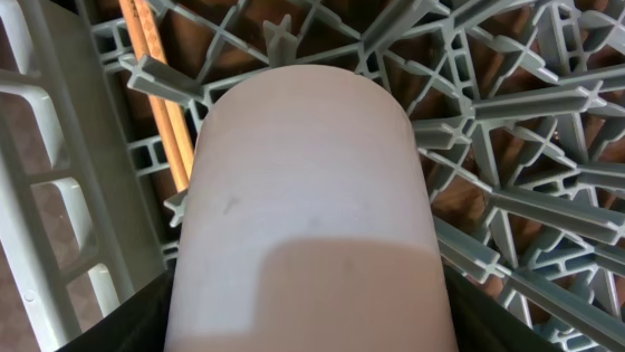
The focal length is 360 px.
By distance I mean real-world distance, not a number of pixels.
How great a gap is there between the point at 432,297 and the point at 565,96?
0.115m

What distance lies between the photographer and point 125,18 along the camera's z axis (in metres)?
0.186

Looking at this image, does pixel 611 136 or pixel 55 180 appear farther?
pixel 611 136

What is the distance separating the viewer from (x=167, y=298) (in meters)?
0.080

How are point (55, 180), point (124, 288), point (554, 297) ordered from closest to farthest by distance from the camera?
point (55, 180) < point (124, 288) < point (554, 297)

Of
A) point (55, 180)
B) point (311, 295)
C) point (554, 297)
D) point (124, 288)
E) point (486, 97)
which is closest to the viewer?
point (311, 295)

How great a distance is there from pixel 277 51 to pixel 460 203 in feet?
0.523

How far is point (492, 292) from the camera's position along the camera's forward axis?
0.773 feet

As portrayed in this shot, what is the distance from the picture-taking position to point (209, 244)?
7.4 cm

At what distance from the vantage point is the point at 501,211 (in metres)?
0.215

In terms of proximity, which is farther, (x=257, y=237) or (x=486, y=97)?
(x=486, y=97)

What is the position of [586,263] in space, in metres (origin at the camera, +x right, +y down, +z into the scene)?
(0.165, 0.052, 0.223)

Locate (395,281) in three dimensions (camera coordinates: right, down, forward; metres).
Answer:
(0.016, 0.020, 0.071)

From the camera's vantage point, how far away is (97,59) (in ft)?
0.633

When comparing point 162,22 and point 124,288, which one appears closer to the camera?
point 124,288

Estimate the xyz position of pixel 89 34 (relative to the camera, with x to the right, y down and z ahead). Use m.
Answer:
(-0.122, -0.078, 0.191)

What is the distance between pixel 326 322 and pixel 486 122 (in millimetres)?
184

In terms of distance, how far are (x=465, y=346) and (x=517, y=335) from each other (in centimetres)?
1.6

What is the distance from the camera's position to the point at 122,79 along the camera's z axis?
0.206 m

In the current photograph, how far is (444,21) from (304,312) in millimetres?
192

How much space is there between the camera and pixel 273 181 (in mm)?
75

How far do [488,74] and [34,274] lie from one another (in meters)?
0.242

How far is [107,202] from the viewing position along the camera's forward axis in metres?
0.169
